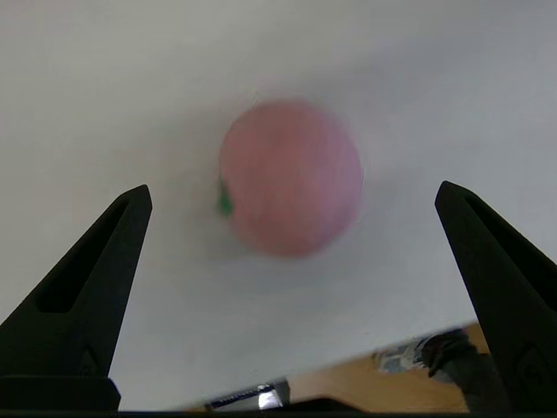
depth reading for the peach (m): 0.166
the surface at x=86, y=187 camera depth (m): 0.187
